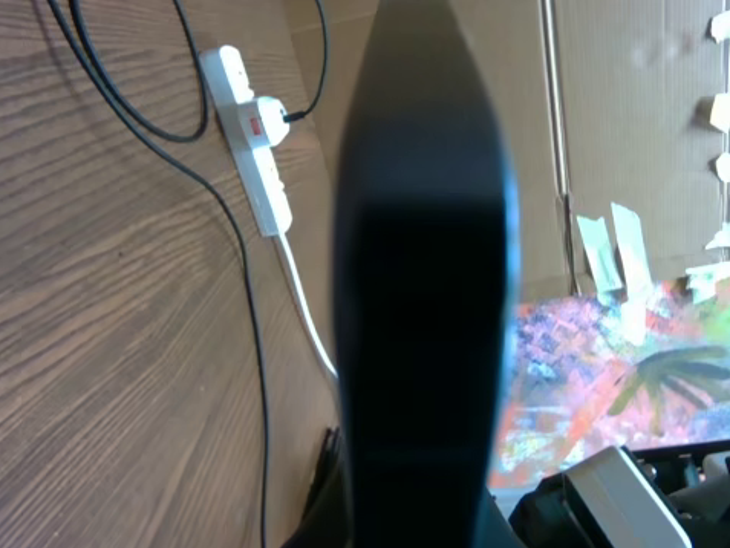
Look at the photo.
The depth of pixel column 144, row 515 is 13.1 inches.
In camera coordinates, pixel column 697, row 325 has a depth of 40.2 inches.
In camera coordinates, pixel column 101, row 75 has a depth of 14.5 inches.
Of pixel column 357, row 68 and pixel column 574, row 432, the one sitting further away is pixel column 574, row 432.
